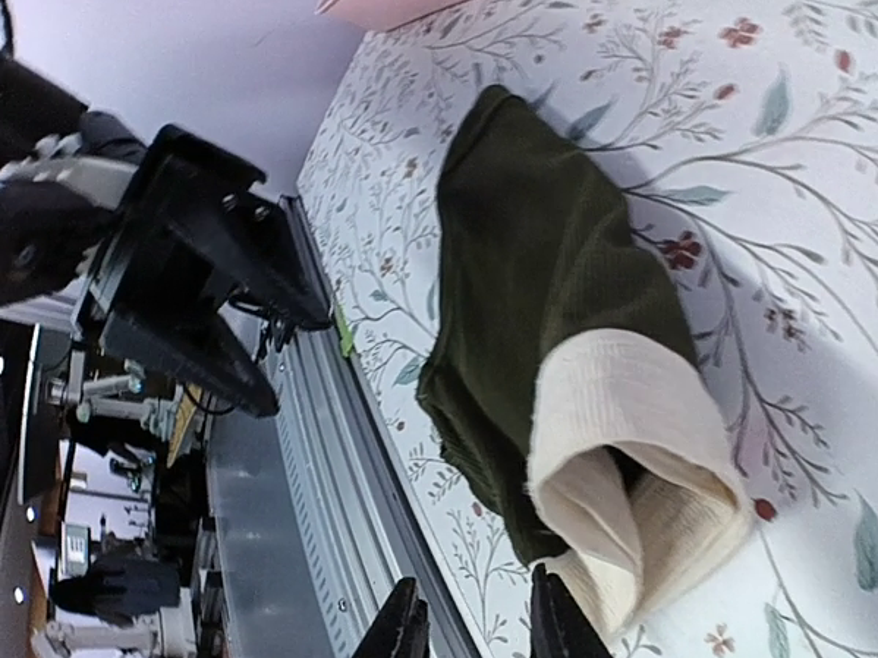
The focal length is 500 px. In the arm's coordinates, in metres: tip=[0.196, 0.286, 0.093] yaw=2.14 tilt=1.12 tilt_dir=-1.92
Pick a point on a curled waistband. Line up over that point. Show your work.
Curled waistband: at (631, 431)
Spot straight below the gripper: (635, 565)
Offset right in the picture ≈ 0.023 m
Offset up in the picture ≈ 0.033 m
Picture right, in the arm's axes = (cos(yaw), sin(yaw)) = (cos(2.14), sin(2.14)) = (-0.539, 0.842)
Picture up, in the arm's axes = (-sin(yaw), cos(yaw)) = (-0.842, -0.539)
Move = offset right × picture right + offset up × picture up = 0.023 × (-0.539, 0.842) + 0.033 × (-0.842, -0.539) = (-0.040, 0.002) m
New position = tip + move = (0.196, 0.286) + (-0.040, 0.002) = (0.156, 0.288) m
Distance to move = √((-0.040)² + 0.002²) = 0.040 m
Lined up to begin with (within 0.02 m)? 0.040 ≥ 0.02, so no
